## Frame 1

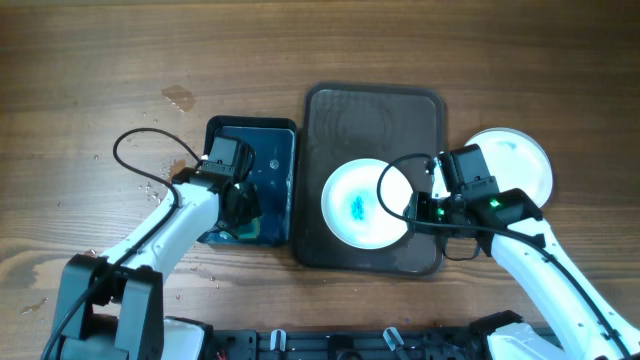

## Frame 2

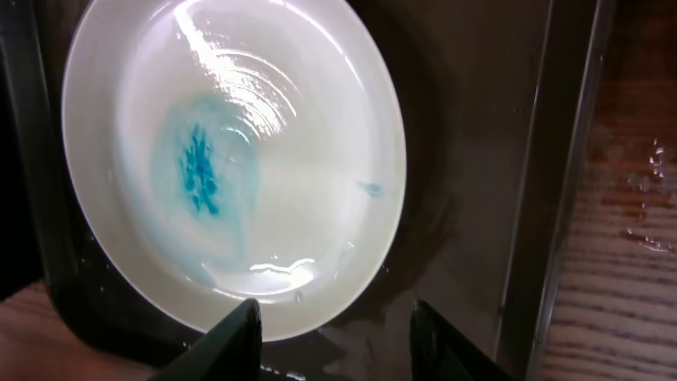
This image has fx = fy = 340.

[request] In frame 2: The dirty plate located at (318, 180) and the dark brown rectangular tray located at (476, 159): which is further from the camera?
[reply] The dirty plate.
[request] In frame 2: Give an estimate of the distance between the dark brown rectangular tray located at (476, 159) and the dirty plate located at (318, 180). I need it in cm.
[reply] 7.1 centimeters.
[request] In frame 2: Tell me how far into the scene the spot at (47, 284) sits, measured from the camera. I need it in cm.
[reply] 23.6 centimeters.
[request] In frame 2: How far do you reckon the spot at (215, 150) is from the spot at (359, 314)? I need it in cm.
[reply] 11.3 centimeters.
